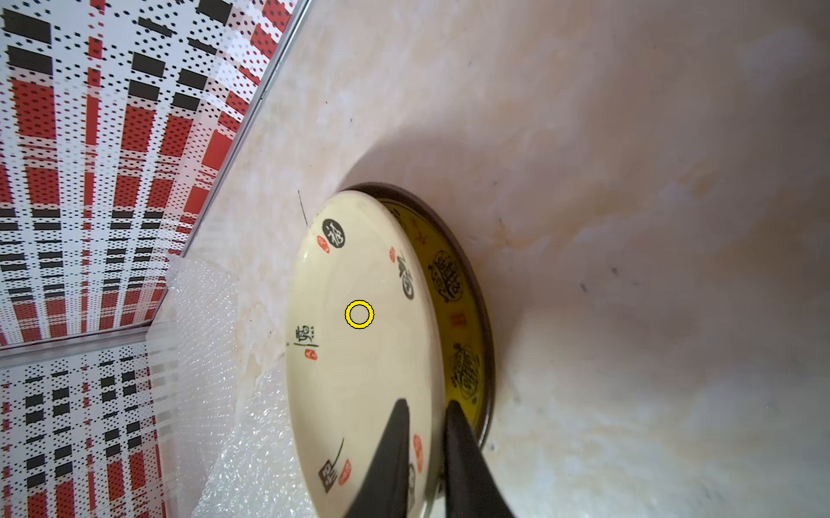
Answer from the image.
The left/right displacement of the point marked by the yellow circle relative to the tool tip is 3.4 cm to the left.
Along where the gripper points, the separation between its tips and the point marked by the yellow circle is 7.1 cm.
